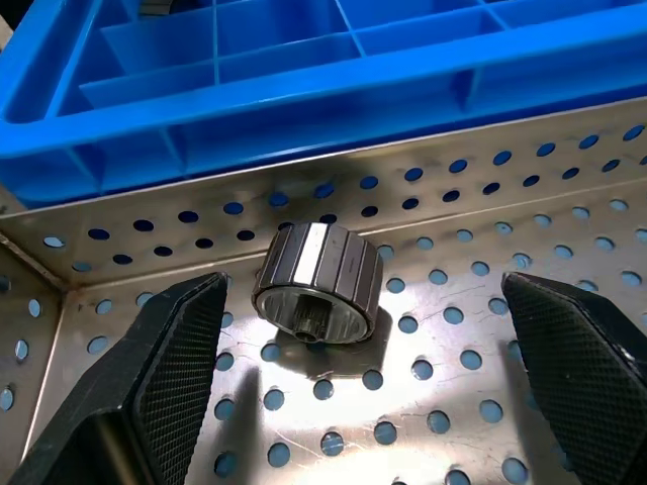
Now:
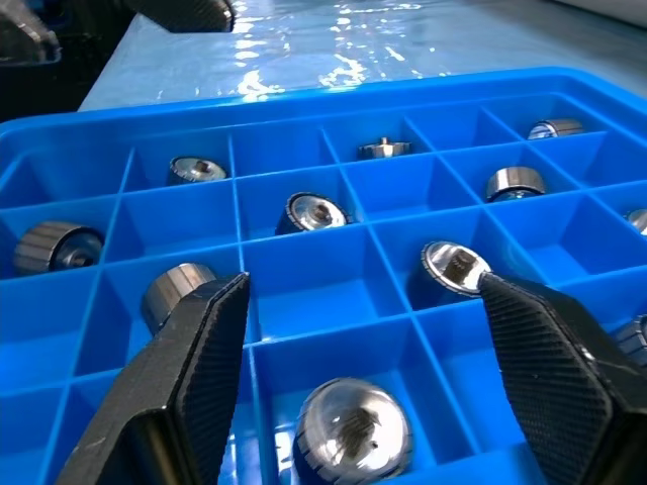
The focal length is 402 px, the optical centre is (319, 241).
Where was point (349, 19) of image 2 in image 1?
out of view
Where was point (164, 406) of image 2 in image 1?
on the gripper
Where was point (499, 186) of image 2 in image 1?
out of view
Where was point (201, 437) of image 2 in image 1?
on the gripper
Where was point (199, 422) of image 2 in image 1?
on the gripper
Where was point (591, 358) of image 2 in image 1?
on the gripper
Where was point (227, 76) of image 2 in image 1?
out of view
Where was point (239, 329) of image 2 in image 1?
on the gripper
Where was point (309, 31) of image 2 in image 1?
out of view
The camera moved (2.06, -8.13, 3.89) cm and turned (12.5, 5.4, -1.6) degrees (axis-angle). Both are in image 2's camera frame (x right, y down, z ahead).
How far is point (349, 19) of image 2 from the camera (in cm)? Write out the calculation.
In image 1: out of view, so can't triangulate
Estimated depth ≈ 58.4 cm
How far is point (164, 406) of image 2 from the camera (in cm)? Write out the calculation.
In image 1: it moves with the camera, so can't triangulate
Estimated depth ≈ 5.7 cm
